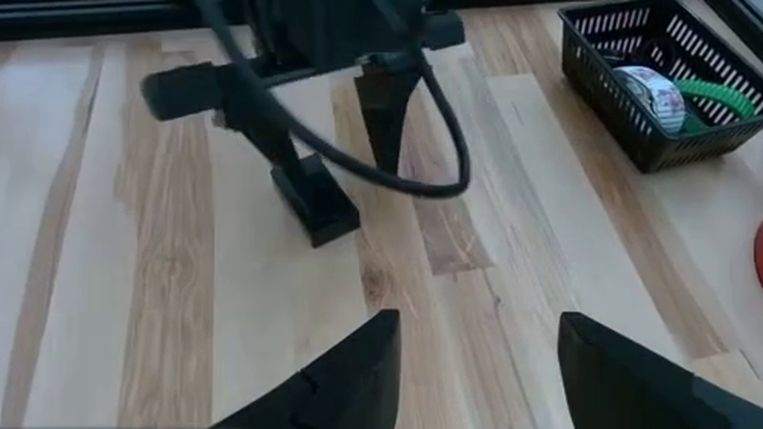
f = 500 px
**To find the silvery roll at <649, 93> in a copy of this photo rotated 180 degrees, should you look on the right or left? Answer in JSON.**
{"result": "left"}

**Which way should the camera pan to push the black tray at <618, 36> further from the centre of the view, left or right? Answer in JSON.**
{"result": "left"}

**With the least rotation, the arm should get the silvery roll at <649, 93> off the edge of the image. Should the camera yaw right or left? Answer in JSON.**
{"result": "left"}

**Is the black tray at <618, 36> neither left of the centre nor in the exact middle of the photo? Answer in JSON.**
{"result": "yes"}

